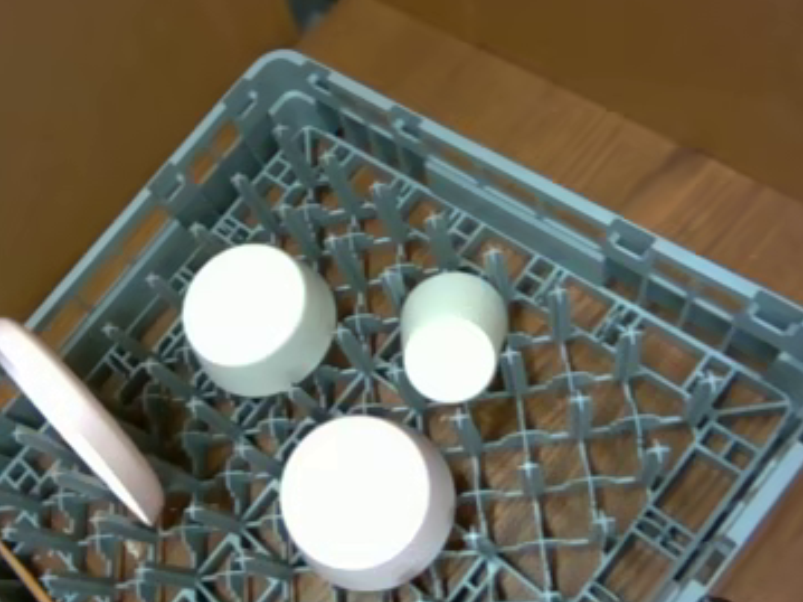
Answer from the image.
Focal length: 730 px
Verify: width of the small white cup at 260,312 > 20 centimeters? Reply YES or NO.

NO

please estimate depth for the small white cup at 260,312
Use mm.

It's roughly 529 millimeters from the lens.

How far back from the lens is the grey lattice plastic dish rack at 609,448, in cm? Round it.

It's about 50 centimeters away.

